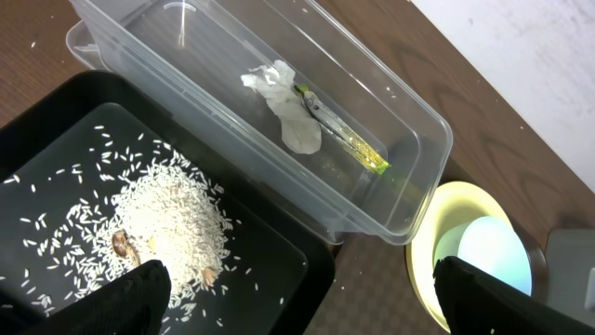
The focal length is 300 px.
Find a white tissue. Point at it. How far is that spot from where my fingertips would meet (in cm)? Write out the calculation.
Where the fingertips would meet: pixel (296, 275), depth: about 9.5 cm
White tissue: pixel (283, 106), depth: about 29.8 cm
Forward = object depth - fingertip depth = 29.8 - 9.5 = 20.3 cm
Right of the fingertips: about -1.5 cm
Down from the fingertips: about -9.5 cm
Distance = sqrt(forward^2 + right^2 + down^2) = sqrt(20.3^2 + (-1.5)^2 + (-9.5)^2) = 22.5 cm
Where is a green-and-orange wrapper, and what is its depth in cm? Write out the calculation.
Pixel: (344, 140)
Opposite edges: (295, 89), (383, 171)
Apparent span = sqrt((383 - 295)^2 + (171 - 89)^2) = 120 px
Real span: about 12.9 cm
Depth = focal length * real span / apparent span = 300 * 12.9 / 120 = 32.2 cm
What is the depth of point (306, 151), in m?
0.31
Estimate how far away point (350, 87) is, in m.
0.32
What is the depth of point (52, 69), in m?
0.26
